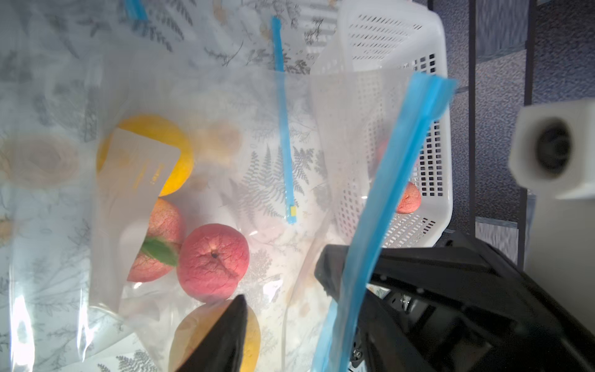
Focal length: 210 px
Query: What's the offset between my fingertips and the basket seen at (389, 34), per axis of my own frame in cm? Roughly is fine. Number only. Positive means right and down and forward.
Result: [13, -14, 31]
Query: State whether the blue zipper strip seen at (279, 76) appears left or right of the gripper.
Result: left
Query: I need the approach-axis distance from the fingertips to the blue zipper strip seen at (279, 76). Report lengths in cm. Roughly is fine. Number only.
Result: 26
